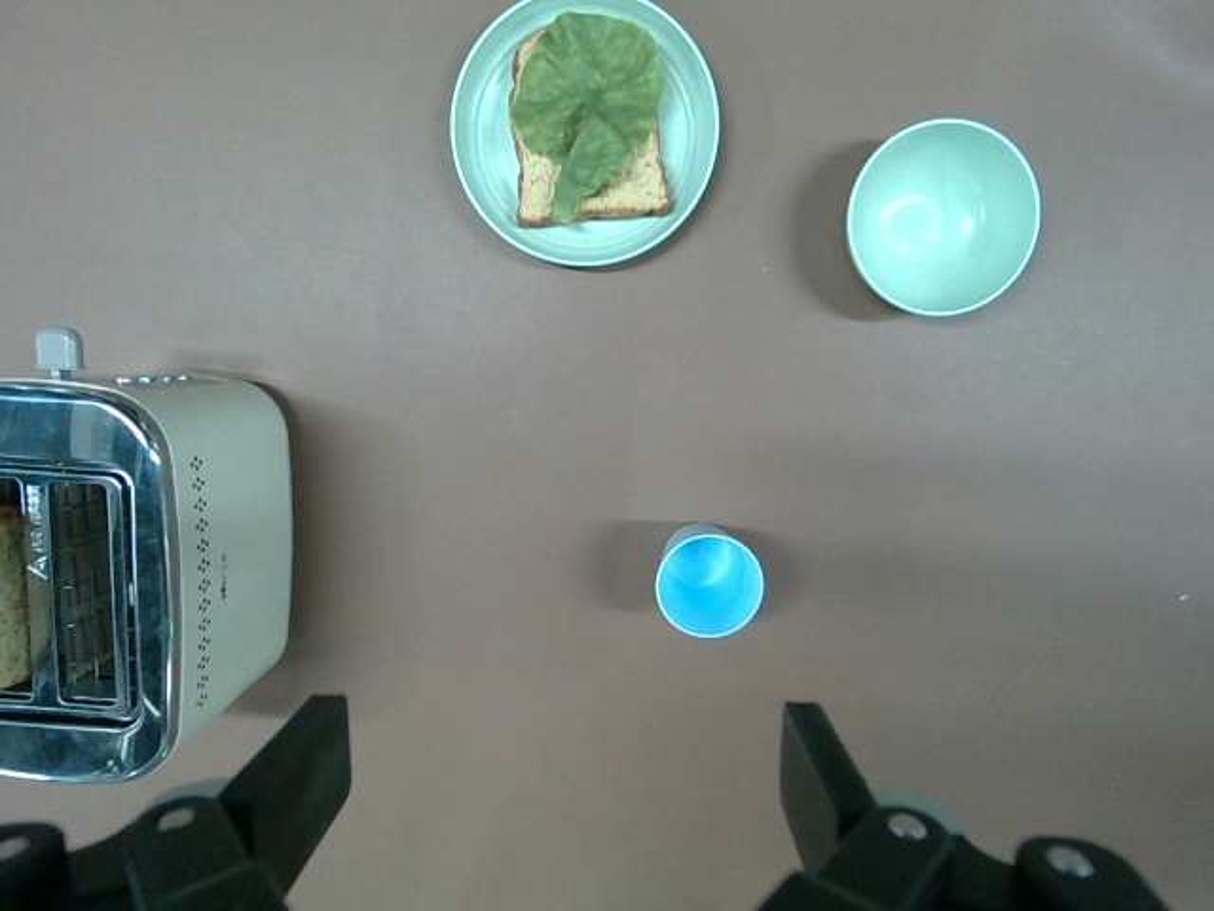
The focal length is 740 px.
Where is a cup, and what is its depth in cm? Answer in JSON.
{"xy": [710, 577], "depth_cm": 59.2}
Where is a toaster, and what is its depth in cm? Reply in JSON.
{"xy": [145, 484], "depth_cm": 43.3}
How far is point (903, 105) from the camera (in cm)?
55.5
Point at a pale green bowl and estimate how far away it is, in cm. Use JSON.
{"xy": [945, 200], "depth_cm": 54.9}
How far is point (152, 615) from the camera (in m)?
0.449
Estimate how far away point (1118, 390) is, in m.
0.581
